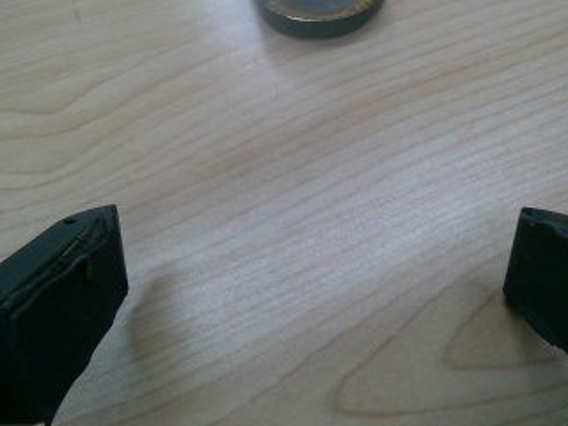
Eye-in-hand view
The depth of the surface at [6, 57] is 145 mm.
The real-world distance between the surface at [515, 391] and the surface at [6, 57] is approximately 197 mm.
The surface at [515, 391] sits 88 mm from the camera.
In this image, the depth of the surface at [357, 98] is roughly 128 mm.
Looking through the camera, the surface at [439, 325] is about 95 mm away.
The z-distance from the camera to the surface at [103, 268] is 76 mm.
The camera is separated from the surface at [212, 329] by 97 mm.
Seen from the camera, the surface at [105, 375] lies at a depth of 93 mm.
